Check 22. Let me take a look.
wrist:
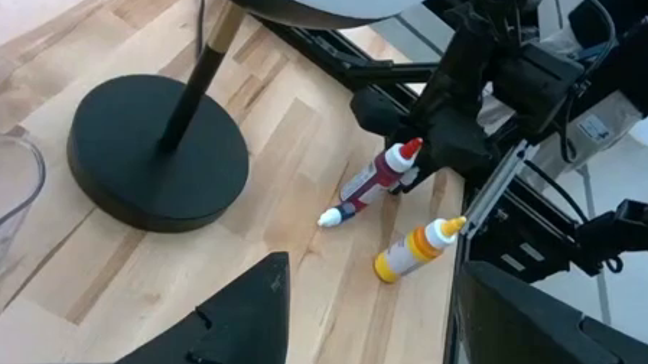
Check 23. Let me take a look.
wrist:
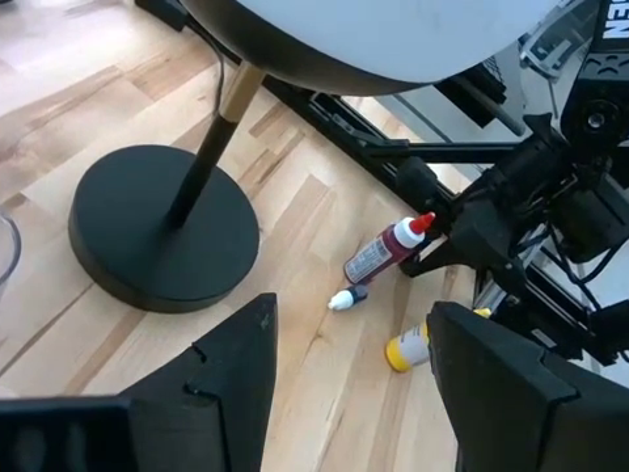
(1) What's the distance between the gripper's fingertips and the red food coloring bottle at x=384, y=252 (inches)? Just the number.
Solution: 12.3
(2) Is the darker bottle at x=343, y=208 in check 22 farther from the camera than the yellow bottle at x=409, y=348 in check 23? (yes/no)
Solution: yes
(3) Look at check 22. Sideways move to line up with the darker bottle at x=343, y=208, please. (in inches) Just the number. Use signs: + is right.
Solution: -0.1
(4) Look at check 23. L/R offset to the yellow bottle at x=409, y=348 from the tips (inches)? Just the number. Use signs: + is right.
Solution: +3.0
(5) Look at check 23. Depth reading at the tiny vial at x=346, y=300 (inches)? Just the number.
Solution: 16.6
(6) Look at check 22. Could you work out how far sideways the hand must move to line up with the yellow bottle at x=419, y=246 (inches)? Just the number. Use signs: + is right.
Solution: +2.8
